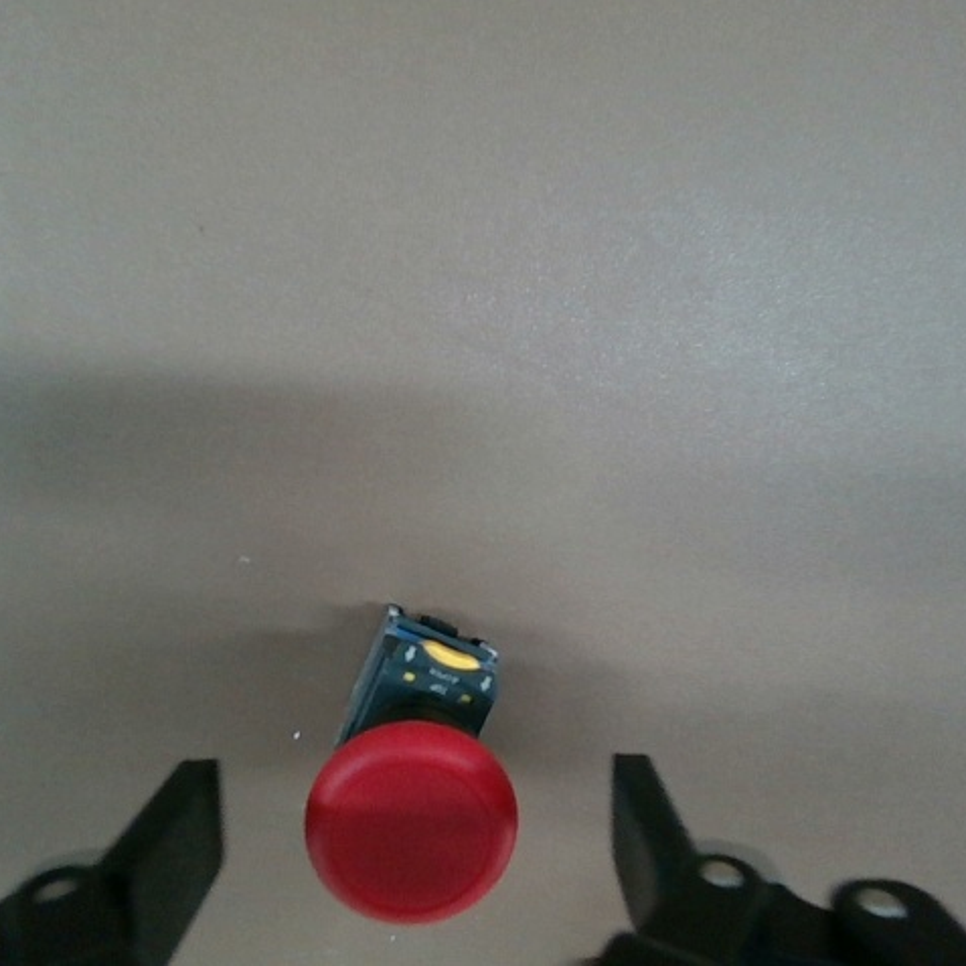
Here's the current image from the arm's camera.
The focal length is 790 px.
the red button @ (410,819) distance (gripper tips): 0.03 m
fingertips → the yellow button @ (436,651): 0.03 m
